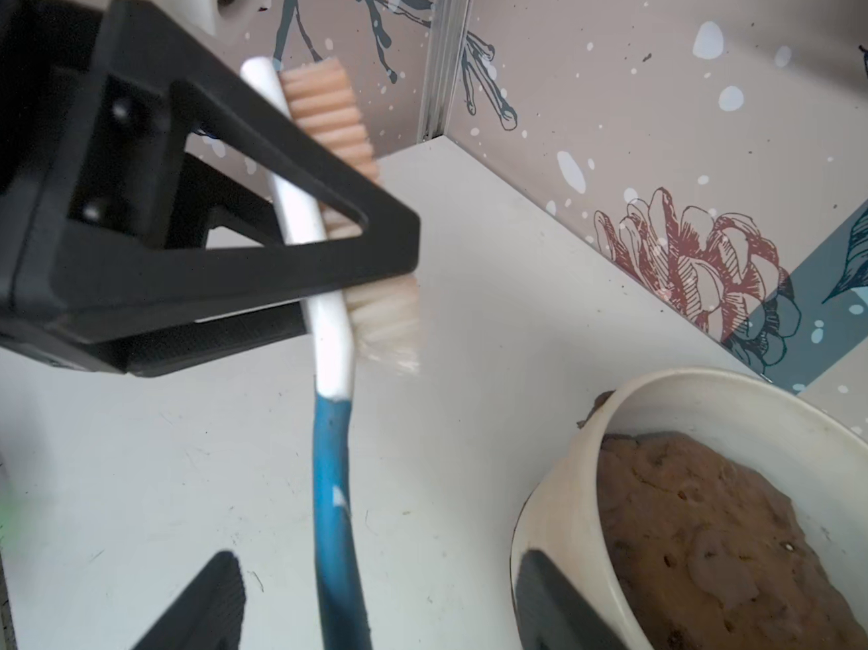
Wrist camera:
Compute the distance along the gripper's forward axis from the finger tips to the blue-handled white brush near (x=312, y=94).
3 inches

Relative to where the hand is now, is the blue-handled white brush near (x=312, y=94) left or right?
left

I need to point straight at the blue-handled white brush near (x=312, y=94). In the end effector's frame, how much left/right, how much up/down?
1 inch left, then 3 inches up

